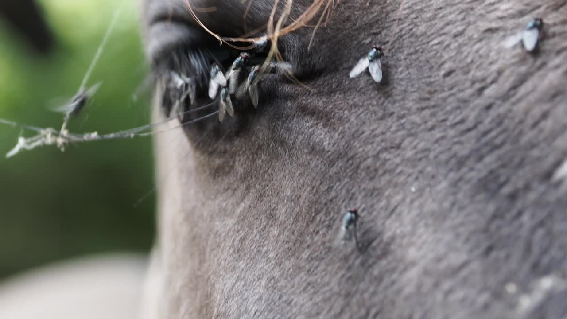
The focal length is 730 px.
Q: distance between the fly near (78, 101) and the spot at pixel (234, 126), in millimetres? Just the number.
41
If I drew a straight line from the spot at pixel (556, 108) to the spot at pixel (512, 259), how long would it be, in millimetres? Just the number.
23
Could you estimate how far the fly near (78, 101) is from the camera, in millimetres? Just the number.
159
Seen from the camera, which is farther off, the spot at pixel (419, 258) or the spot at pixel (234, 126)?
spot at pixel (234, 126)
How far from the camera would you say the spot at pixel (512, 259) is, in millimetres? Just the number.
105
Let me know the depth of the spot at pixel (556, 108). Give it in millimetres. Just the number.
107
